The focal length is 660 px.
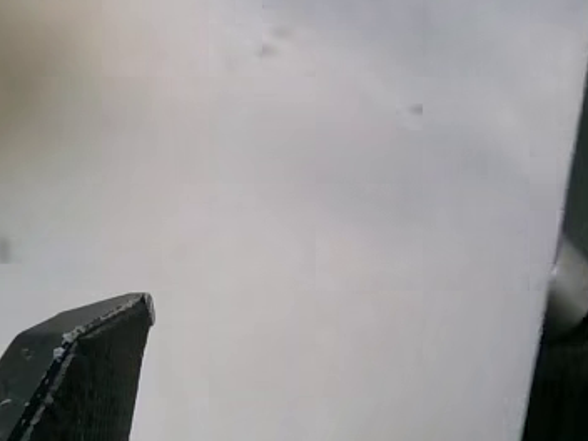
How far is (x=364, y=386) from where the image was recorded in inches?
6.45

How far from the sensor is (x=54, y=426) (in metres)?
0.07

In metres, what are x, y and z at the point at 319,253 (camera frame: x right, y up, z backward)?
(0.007, -0.009, -0.177)

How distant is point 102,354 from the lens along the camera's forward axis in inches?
3.20

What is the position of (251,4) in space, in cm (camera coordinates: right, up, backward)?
(-1.3, 6.6, -20.5)

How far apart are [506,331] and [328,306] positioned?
0.212 feet

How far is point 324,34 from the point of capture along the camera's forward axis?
0.22 metres

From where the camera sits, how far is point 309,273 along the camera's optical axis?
17.2 centimetres

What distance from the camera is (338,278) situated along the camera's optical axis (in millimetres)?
176

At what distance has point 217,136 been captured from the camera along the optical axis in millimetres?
177

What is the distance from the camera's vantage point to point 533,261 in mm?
220

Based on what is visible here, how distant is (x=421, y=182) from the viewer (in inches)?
8.23

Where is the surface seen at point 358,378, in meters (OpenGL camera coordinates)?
(0.016, -0.040, -0.164)
